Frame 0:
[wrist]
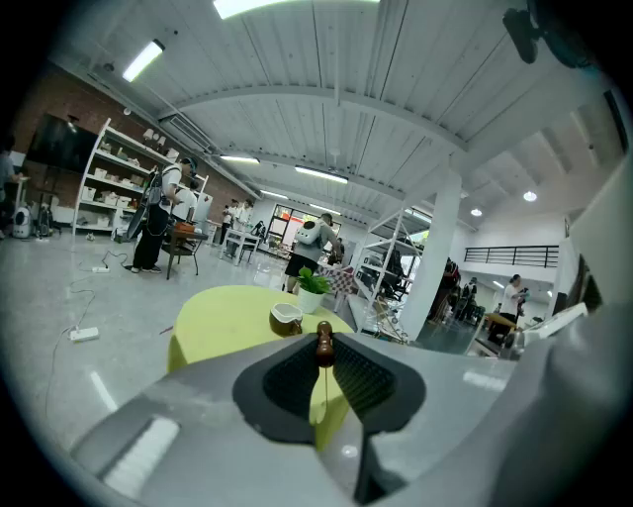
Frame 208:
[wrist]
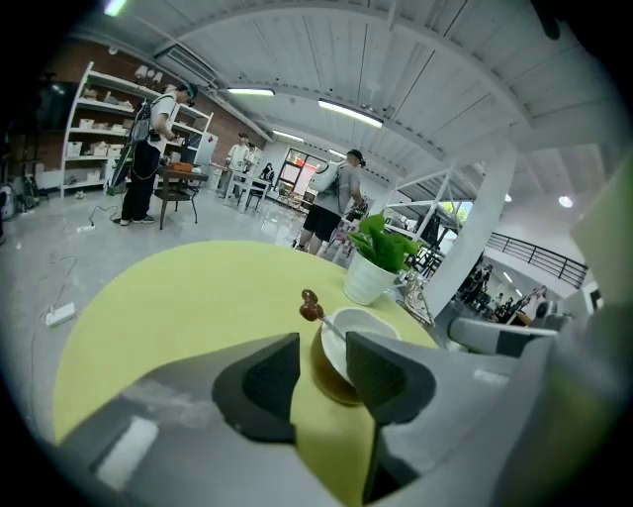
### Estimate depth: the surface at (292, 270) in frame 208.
0.3 m or so.

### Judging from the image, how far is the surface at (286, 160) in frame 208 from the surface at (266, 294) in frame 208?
Around 4.7 m, point to point.

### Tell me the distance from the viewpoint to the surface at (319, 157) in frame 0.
Looks like 2.7 m.

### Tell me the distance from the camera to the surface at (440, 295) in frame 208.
Maybe 1.3 m.

